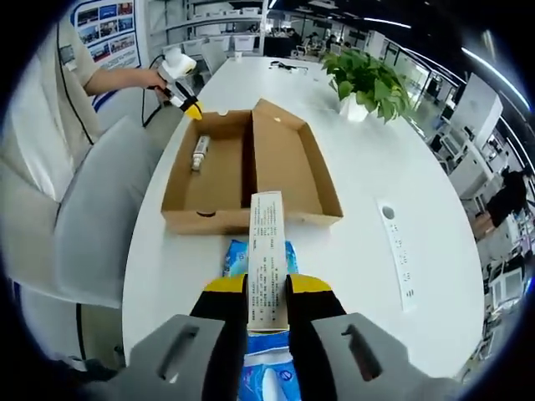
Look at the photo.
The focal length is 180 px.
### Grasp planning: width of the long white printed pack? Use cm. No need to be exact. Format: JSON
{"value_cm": 3}

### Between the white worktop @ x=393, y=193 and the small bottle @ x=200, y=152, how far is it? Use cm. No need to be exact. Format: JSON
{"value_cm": 53}

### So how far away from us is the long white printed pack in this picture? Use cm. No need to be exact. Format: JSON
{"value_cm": 13}

